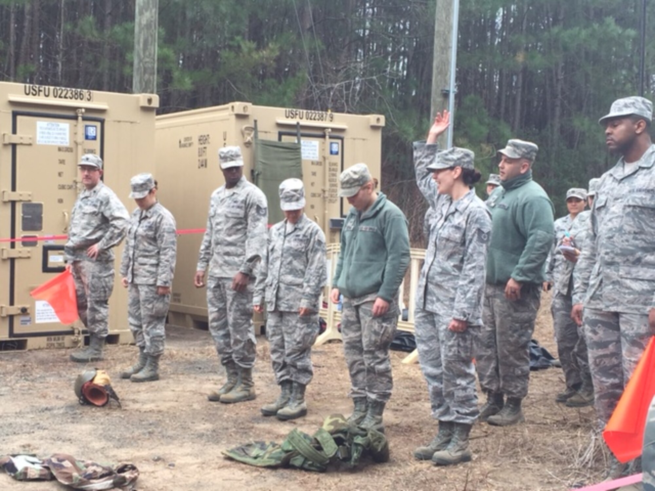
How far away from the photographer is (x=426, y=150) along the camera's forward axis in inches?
241

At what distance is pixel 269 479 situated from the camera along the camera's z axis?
17.7ft

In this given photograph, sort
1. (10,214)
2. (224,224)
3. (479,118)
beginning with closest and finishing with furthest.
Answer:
(224,224) → (10,214) → (479,118)

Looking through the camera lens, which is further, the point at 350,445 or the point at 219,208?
the point at 219,208

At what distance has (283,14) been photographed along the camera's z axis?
60.6 feet

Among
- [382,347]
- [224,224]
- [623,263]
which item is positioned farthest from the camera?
[224,224]

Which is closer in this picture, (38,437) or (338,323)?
(38,437)

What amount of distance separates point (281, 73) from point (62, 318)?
33.7 ft

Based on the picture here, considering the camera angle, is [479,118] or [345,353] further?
[479,118]

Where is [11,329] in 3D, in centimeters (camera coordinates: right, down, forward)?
(-324, 86, 945)

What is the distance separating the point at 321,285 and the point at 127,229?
7.90 ft

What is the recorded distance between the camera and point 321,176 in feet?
37.0

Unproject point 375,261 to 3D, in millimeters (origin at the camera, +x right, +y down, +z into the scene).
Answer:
(327, 110, 6277)

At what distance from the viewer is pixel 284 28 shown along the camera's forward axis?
60.7 ft

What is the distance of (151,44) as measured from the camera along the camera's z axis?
11953 mm

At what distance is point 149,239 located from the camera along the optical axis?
806 centimetres

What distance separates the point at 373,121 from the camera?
1170 cm

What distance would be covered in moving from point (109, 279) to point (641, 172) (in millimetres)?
5647

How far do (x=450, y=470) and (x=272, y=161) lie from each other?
5.79 meters

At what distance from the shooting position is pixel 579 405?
752 cm

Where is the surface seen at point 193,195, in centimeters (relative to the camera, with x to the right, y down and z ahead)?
(-164, -61, 1127)

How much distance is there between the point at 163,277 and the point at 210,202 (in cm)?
188

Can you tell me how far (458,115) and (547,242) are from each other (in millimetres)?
13899
